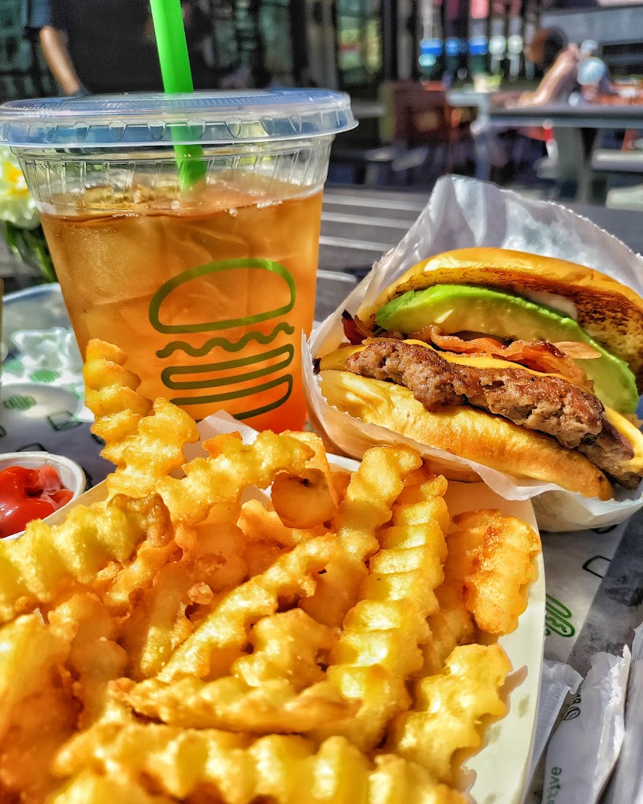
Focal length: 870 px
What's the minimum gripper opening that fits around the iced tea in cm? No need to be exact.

9

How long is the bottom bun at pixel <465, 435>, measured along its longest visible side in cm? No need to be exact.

9

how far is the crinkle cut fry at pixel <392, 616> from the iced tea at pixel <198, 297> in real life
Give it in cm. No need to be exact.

13

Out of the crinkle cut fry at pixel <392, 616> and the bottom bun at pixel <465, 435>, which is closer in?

crinkle cut fry

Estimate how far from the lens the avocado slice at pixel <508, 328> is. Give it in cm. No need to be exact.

29

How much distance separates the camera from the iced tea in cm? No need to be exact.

28

